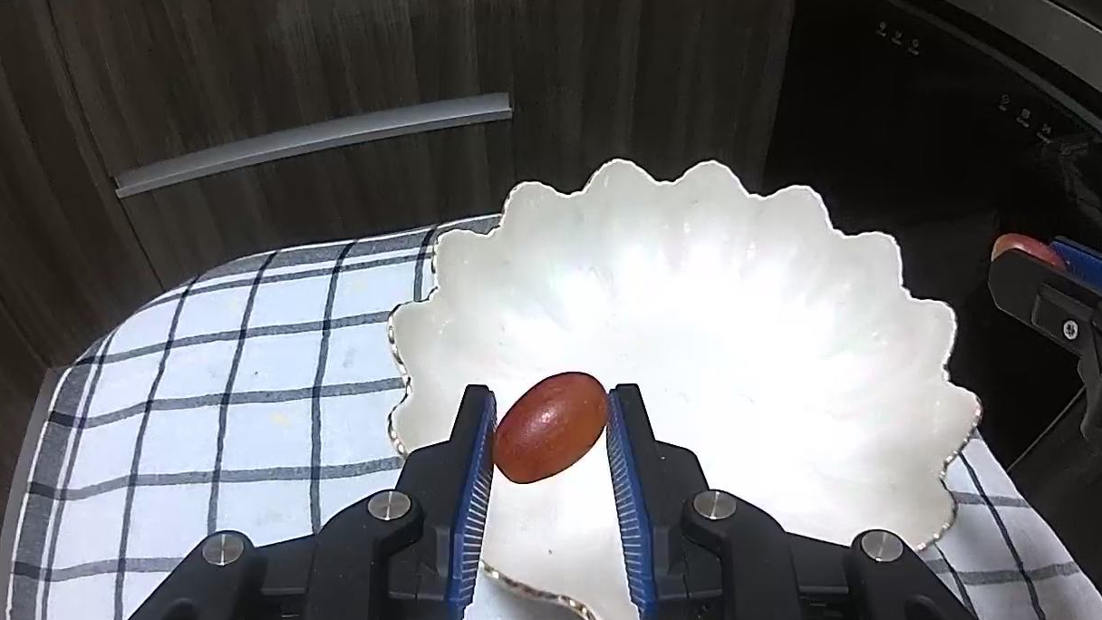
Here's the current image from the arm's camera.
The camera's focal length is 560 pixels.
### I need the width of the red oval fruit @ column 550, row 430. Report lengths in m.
0.018

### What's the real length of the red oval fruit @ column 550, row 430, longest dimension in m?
0.028

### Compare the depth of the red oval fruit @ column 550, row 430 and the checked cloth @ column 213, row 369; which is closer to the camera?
red oval fruit

